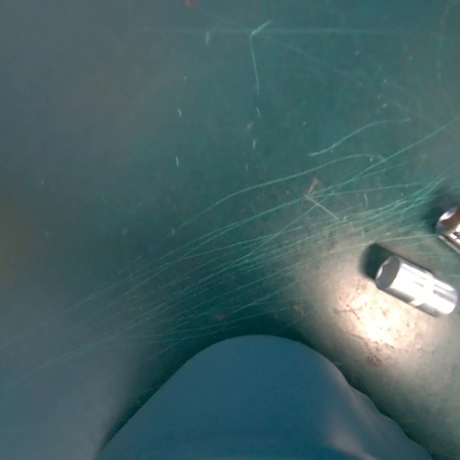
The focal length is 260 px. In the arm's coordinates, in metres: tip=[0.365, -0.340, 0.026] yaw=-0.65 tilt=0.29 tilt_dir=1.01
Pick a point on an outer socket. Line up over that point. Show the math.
Outer socket: pixel (404, 280)
Where the gripper would land: (253, 366)
Gap right in the image ≈ 0.052 m
Gap up in the image ≈ 0.037 m
Image right, in the arm's axes = (cos(yaw), sin(yaw)) = (cos(-0.65), sin(-0.65)) = (0.796, -0.605)
Image up, in the arm's axes = (-sin(yaw), cos(yaw)) = (0.605, 0.796)
Move = gap right × image right + gap up × image up = 0.052 × (0.796, -0.605) + 0.037 × (0.605, 0.796) = (0.064, -0.002) m
New position = tip + move = (0.365, -0.340) + (0.064, -0.002) = (0.429, -0.342) m
Length of the move = √(0.064² + (-0.002)²) = 0.064 m
Lined up to begin with (within 0.02 m)? 0.064 ≥ 0.02, so no
